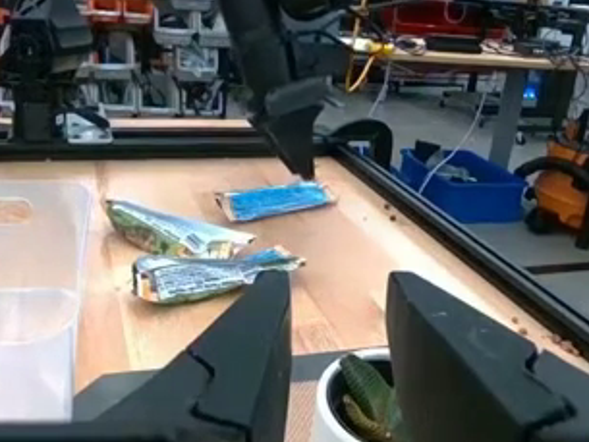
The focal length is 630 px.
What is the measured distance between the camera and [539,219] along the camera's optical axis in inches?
114.30

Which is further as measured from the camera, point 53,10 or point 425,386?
point 53,10

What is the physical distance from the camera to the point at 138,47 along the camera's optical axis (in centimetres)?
232.4

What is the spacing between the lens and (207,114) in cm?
242.8

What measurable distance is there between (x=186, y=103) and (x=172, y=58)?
0.217 meters

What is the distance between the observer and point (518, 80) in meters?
3.179

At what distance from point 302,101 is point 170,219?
0.154 meters

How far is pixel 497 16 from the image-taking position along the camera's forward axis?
353.4cm

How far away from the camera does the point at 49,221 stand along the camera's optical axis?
1.435 ft

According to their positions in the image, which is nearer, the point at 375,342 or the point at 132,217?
the point at 375,342

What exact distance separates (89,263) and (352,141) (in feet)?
1.420

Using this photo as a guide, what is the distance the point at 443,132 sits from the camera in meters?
3.757

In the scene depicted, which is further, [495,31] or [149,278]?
[495,31]

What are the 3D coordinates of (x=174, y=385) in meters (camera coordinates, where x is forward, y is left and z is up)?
(0.066, 0.013, -0.017)

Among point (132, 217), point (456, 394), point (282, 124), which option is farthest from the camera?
point (282, 124)

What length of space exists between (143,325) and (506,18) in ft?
11.659

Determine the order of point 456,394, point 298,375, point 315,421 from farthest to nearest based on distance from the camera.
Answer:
point 298,375 > point 315,421 > point 456,394

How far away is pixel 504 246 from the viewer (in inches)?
106.81

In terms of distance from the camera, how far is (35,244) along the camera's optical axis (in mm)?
439

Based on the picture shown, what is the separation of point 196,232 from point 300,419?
0.724 ft

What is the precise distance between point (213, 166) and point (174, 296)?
31.7cm

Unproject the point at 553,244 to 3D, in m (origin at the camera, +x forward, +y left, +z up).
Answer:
(2.789, -1.137, -0.099)

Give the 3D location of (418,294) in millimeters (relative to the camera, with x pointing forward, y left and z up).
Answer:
(95, -18, -11)
